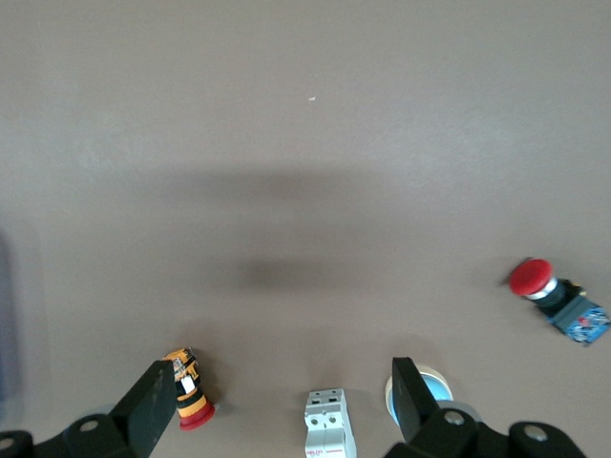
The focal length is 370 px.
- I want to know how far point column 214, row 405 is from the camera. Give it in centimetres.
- 40.6 cm
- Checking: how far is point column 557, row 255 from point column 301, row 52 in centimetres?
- 29.5 cm
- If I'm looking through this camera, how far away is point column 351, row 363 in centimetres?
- 37.7 cm
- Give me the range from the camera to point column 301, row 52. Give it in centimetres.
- 33.3 cm
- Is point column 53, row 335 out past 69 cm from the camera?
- no
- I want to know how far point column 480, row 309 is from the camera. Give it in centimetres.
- 34.9 cm
